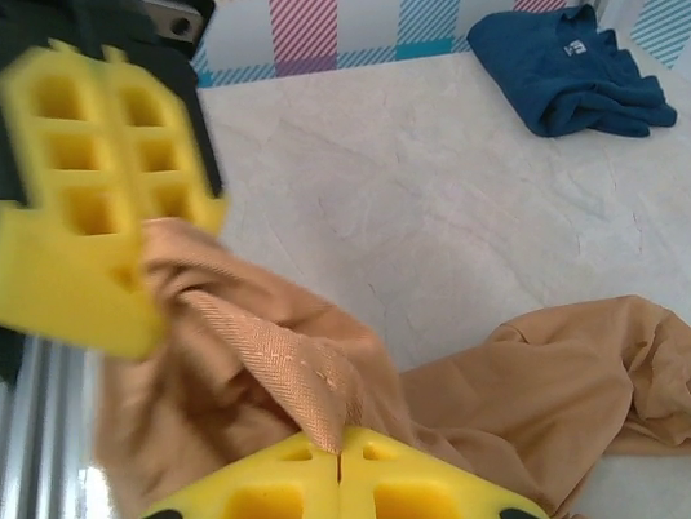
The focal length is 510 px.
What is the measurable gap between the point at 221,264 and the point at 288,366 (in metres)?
0.026

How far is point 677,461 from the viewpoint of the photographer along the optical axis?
33.1cm

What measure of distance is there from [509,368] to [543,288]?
0.352 feet

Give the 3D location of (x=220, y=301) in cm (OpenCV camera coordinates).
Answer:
(-2.4, 0.8, 9.6)

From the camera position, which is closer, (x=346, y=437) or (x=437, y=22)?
(x=346, y=437)

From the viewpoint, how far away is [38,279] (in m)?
0.091

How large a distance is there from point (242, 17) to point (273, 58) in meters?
0.067

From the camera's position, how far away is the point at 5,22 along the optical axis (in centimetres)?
9.5

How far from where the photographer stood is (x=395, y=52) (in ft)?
2.368

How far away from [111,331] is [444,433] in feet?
0.833

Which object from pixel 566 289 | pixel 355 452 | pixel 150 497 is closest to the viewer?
pixel 355 452

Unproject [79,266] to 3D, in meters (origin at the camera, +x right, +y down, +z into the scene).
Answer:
(-0.049, 0.001, 0.091)

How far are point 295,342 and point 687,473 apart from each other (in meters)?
0.351

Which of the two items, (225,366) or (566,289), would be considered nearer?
(225,366)

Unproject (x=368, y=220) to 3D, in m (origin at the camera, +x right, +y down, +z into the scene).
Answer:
(0.021, -0.036, 0.470)

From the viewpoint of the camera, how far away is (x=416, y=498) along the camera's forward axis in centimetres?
7.1

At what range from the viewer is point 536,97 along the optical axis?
1.752 feet

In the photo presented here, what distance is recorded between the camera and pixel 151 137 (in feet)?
0.361

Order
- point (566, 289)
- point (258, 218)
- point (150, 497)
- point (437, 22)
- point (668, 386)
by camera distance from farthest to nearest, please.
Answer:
point (437, 22), point (258, 218), point (566, 289), point (668, 386), point (150, 497)

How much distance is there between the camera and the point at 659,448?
330 millimetres

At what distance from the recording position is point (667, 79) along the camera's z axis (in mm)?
637

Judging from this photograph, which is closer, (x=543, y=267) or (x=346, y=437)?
(x=346, y=437)

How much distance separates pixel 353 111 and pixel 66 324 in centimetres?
52.2
